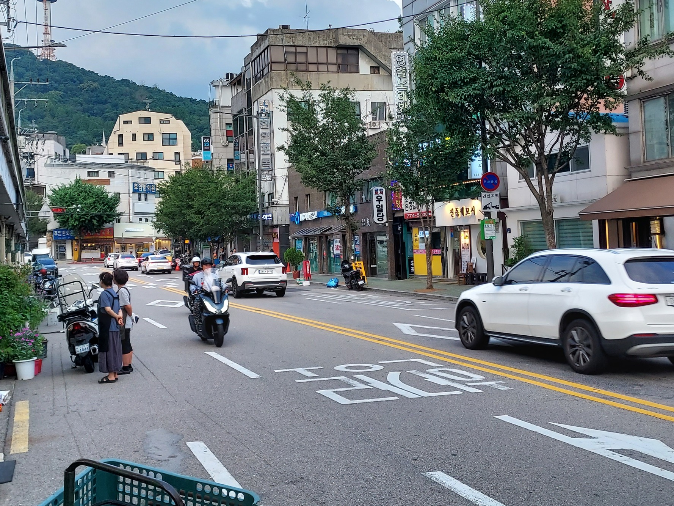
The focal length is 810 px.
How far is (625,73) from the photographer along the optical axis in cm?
2524

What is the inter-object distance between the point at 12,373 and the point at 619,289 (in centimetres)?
895

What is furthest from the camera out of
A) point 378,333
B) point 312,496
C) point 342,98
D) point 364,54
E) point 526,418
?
point 364,54

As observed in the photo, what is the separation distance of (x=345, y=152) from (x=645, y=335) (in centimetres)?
2876

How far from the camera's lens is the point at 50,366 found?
13.6m

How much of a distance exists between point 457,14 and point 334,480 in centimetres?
2790

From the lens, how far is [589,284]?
11.2m

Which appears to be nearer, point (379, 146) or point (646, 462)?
point (646, 462)

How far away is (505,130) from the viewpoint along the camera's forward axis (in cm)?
2446

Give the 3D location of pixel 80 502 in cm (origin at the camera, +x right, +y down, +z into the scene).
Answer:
(-115, 112, 361)

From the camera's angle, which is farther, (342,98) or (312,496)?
(342,98)

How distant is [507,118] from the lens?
22445 mm

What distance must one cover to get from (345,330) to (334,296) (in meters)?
13.5

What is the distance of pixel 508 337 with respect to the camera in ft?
42.2

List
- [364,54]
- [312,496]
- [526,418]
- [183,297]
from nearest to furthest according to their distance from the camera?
[312,496] → [526,418] → [183,297] → [364,54]

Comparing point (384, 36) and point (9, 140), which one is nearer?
point (9, 140)

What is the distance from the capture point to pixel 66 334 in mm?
14533

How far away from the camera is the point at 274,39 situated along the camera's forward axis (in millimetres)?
64812

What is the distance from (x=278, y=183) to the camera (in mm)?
65074

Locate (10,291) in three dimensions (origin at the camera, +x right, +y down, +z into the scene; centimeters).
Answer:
(-505, 60, 1217)

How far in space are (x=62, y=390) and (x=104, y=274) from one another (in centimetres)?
176

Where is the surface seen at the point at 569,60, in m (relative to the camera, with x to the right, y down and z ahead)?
(6.20, -5.18, 21.92)

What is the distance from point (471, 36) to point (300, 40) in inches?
1781
